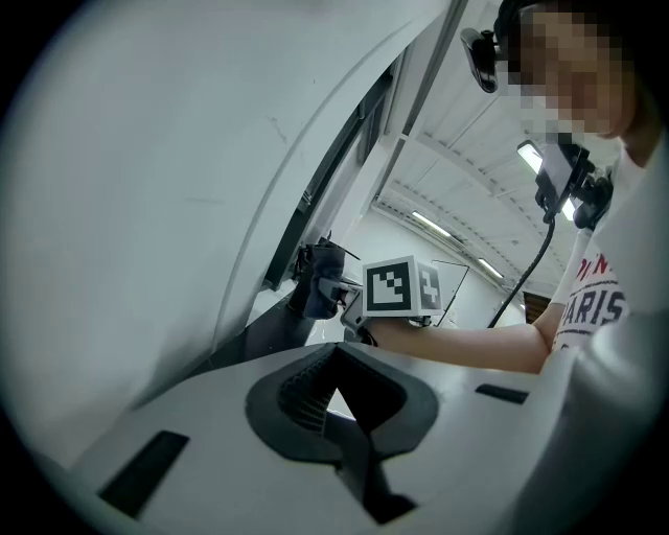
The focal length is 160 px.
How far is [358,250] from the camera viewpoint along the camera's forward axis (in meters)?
4.706

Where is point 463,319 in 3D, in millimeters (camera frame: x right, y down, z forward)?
(4341, 1772, 4331)

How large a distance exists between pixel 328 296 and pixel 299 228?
0.886 meters

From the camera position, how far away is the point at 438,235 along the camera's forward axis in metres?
4.300

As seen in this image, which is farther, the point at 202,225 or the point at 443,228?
the point at 443,228

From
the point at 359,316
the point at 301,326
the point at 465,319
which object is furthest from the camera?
the point at 465,319

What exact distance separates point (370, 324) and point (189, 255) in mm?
210

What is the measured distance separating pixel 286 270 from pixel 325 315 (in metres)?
0.935

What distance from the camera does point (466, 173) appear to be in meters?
1.687

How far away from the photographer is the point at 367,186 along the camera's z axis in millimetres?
1803

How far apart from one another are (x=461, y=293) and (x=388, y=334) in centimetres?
586.7

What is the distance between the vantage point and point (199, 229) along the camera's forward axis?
0.112 meters

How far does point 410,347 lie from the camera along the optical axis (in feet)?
0.526

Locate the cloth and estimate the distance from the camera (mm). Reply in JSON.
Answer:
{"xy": [321, 281], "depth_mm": 300}

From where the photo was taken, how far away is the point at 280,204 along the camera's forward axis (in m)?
0.219

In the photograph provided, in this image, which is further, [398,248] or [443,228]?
[398,248]

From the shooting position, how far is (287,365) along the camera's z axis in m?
0.075

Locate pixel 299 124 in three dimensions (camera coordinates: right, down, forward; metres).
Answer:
(-0.043, -0.172, 0.151)
